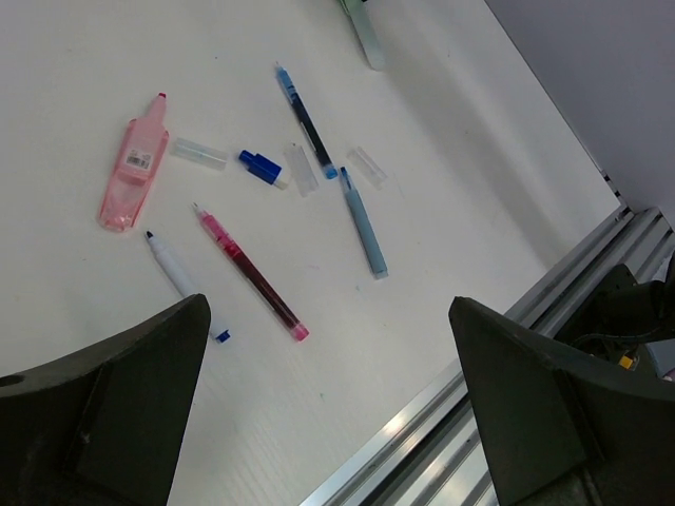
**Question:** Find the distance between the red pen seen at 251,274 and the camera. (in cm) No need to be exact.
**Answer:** 29

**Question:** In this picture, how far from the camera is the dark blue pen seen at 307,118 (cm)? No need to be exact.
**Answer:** 37

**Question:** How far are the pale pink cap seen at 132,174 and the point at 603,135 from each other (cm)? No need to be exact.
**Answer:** 72

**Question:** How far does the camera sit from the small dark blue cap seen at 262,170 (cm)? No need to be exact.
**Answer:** 32

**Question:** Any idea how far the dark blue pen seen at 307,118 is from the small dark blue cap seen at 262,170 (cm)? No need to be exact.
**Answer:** 8

